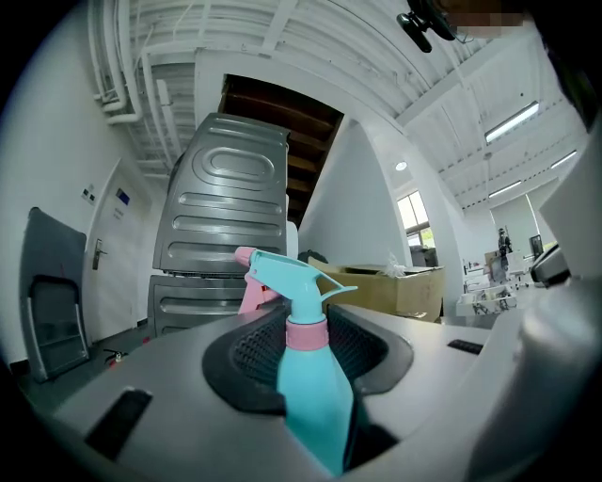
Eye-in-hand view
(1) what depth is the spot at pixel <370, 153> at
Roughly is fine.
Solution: 114 centimetres
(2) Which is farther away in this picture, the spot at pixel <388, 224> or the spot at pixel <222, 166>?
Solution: the spot at pixel <388, 224>
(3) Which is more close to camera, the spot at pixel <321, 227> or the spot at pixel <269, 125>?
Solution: the spot at pixel <269, 125>
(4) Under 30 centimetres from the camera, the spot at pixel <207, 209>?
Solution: no
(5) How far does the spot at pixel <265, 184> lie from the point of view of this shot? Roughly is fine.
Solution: 58 centimetres
